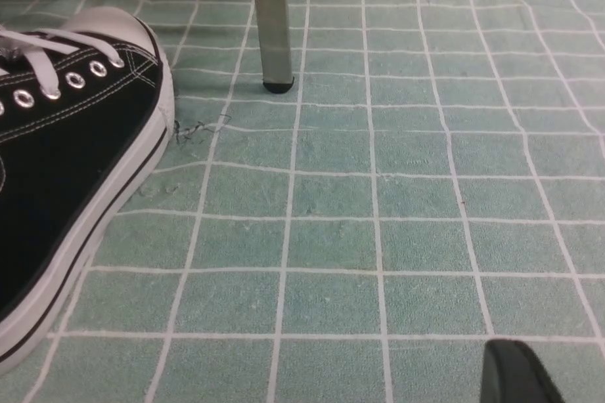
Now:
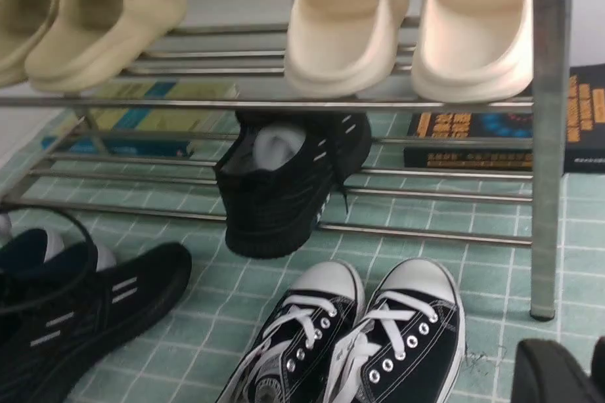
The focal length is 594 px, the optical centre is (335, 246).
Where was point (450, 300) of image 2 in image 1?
[148, 50]
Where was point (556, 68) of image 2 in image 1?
out of view
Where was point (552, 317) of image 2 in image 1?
[289, 84]
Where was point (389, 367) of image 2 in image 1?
[26, 101]
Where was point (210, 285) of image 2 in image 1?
out of view
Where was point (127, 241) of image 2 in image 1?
out of view
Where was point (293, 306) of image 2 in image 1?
out of view
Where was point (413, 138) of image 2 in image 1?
out of view
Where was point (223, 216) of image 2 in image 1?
out of view
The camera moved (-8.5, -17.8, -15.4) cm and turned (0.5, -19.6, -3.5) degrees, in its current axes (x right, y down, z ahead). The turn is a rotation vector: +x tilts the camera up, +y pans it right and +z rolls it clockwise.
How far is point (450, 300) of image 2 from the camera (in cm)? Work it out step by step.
Same point in image 1: (148, 50)
Lens distortion: small
Without the rotation = (148, 50) rotated by (-0.5, 19.6, 3.5) degrees = (369, 59)
Disparity in y = 59 - 300 = -241 px
Pixels from centre = 59 - 246 = -187 px
Depth = (focal length · move down - pixels from centre · move ahead) / disparity = (594 · (-17.8) - (-187) · (-15.4)) / (-241) = (-10573.2 - 2879.8) / (-241) = -13453 / (-241) = 55.8 cm
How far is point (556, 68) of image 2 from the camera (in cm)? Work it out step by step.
Same point in image 1: out of view, so can't triangulate
Estimated depth ≈ 38.6 cm
